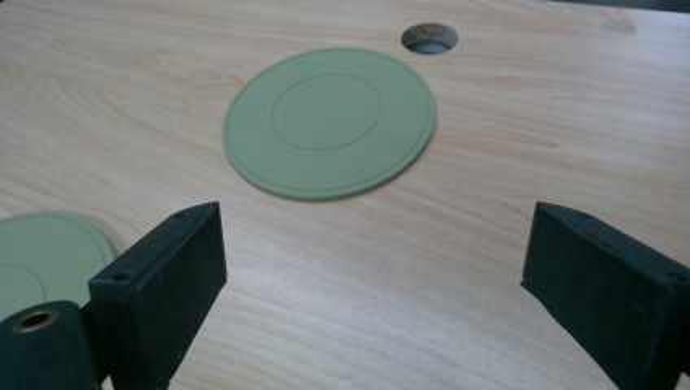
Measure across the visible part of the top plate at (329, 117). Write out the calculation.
Physical span ≈ 15.8 cm
Edges: (225, 124), (433, 124)
Span in the image = 433 - 225 = 208 px
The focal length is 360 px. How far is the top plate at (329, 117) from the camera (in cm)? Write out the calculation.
Depth = focal length * physical span / span in the image = 360 * 15.8 / 208 = 27.3 cm
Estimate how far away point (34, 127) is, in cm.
30.1
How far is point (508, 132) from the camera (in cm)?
24.2
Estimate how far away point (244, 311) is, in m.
0.19
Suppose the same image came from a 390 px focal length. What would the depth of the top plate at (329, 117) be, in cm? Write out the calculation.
Depth = focal length * physical span / span in the image = 390 * 15.8 / 208 = 29.6 cm
